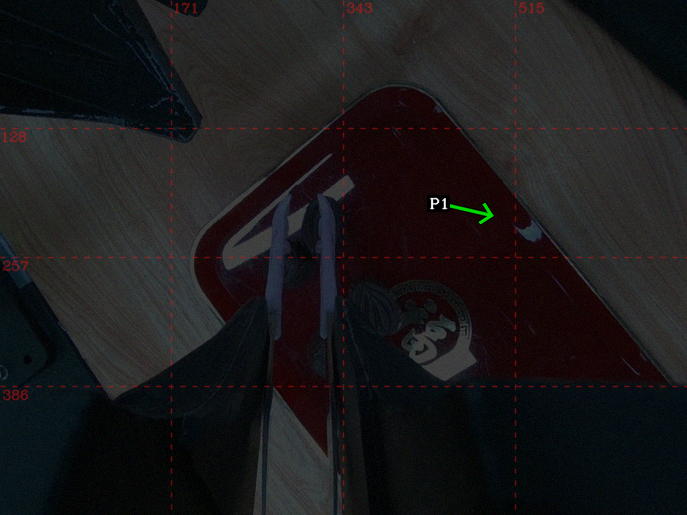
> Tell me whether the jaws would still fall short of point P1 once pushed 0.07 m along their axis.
Yes.
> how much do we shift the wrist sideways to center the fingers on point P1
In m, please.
0.106 m to the right.
